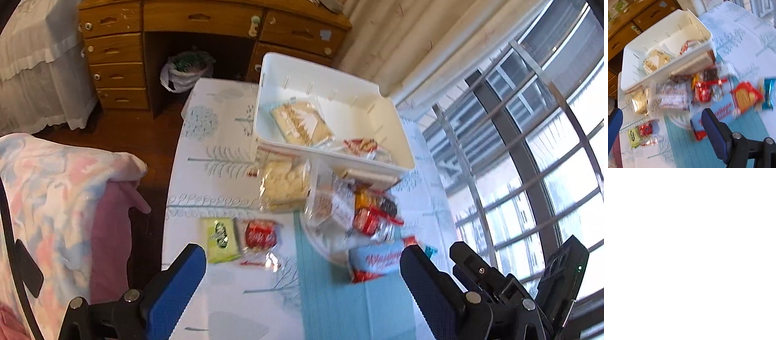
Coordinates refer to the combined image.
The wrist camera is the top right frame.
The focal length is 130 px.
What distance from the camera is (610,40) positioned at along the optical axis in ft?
2.59

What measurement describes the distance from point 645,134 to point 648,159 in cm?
7.9

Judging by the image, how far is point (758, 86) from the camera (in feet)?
0.95

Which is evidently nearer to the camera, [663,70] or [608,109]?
[663,70]

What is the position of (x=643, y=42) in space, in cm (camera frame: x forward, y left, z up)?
(48.9, 20.4, 18.0)

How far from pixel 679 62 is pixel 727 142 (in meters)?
0.27

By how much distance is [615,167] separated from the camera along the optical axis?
452 millimetres

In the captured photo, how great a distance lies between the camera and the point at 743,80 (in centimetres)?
31.1

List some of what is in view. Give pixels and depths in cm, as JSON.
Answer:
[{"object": "teal pack", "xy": [769, 93], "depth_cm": 24.4}, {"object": "white bin", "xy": [628, 70], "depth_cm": 42.7}, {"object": "beige cracker pack", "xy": [656, 59], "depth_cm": 42.8}, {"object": "red pack", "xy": [646, 129], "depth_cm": 32.2}, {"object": "orange pack", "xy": [746, 97], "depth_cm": 25.2}, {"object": "green pack", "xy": [633, 137], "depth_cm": 33.6}]

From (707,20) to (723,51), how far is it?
0.615ft

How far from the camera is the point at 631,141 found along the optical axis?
33.3 cm

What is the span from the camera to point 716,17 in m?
0.46

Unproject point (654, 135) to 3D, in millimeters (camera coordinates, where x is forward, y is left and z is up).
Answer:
(335, 103, -151)

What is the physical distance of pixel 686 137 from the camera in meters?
0.30

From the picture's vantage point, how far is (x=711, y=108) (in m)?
0.27

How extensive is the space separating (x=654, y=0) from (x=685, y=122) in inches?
32.08

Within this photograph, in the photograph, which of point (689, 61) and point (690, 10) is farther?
point (690, 10)
